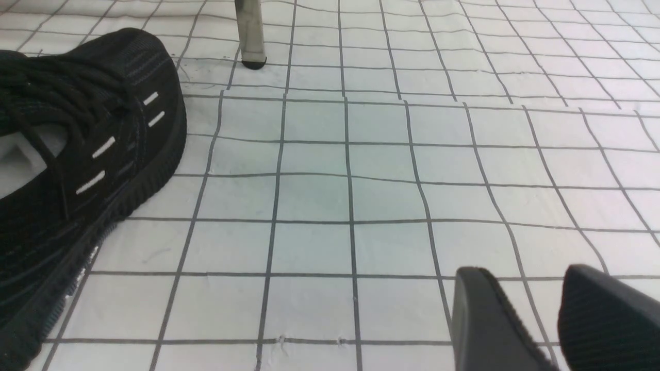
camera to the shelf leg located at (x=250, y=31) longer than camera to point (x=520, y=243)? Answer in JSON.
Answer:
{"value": true}
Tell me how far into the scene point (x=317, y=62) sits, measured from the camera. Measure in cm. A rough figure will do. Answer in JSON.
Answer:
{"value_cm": 52}
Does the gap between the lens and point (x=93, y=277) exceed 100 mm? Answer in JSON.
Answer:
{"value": true}
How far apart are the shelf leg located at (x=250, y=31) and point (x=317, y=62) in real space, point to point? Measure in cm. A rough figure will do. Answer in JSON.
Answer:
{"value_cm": 8}
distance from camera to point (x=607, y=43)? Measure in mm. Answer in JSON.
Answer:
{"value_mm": 573}
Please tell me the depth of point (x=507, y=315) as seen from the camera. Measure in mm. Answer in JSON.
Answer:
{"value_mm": 89}
